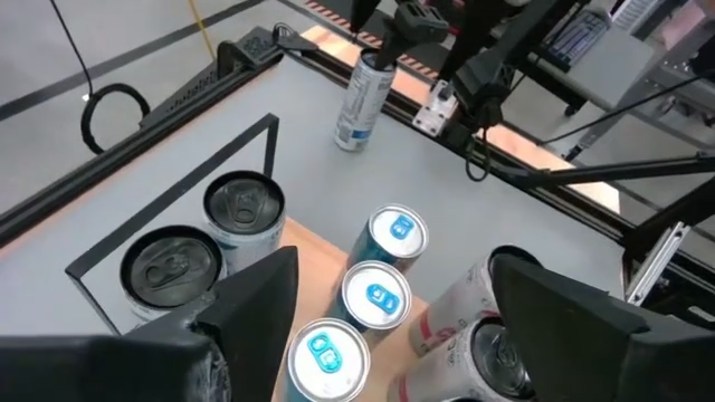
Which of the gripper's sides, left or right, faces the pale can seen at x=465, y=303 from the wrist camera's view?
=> Right
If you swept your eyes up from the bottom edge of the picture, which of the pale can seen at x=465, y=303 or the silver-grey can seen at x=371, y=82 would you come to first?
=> The pale can
